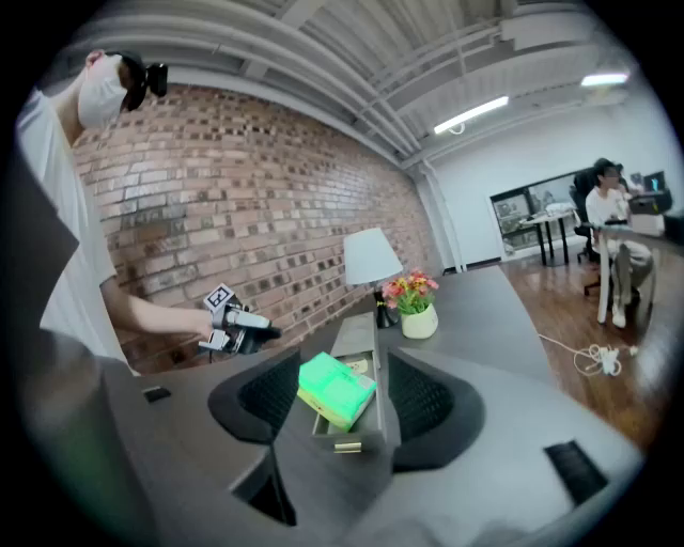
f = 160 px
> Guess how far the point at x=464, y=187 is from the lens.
245.1 centimetres
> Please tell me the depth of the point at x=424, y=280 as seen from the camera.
42.4 centimetres
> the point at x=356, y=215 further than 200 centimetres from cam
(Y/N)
N
